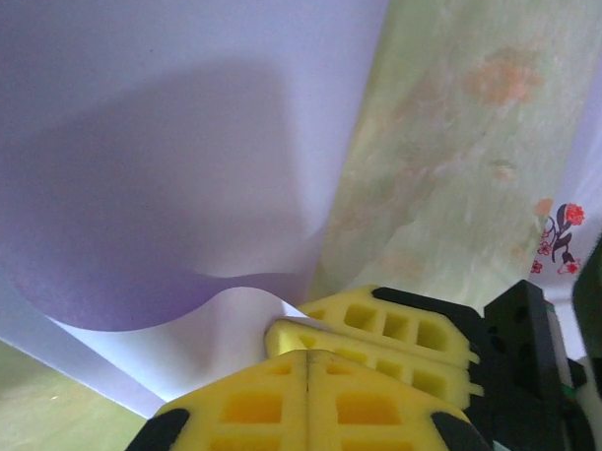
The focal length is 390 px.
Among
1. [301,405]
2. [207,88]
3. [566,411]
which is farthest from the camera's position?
[566,411]

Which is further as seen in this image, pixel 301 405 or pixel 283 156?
pixel 283 156

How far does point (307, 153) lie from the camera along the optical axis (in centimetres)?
12.8

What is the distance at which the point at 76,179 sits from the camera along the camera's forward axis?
79 millimetres

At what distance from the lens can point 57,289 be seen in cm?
8.2

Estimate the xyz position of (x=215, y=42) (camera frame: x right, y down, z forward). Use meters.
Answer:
(-0.021, -0.044, 0.092)

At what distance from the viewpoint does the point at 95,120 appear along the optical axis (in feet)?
0.257

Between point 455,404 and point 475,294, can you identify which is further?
point 475,294

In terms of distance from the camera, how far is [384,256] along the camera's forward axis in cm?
19.1

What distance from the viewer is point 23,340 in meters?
0.080

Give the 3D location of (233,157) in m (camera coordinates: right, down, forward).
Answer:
(-0.019, -0.019, 0.106)

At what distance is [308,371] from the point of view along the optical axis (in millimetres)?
78

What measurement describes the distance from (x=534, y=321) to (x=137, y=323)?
0.129 metres

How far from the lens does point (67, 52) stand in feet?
0.235

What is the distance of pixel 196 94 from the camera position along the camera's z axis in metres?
0.093

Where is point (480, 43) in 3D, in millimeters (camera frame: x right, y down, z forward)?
(95, -96, 202)

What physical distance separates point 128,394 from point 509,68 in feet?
0.892

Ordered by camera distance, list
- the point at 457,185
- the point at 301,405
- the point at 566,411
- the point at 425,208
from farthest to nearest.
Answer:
the point at 457,185
the point at 425,208
the point at 566,411
the point at 301,405

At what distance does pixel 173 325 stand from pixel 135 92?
0.203ft

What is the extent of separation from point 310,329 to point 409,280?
11.3cm

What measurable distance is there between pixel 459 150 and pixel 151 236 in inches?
7.32

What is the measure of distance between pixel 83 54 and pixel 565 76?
422 millimetres

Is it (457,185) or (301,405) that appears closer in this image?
(301,405)
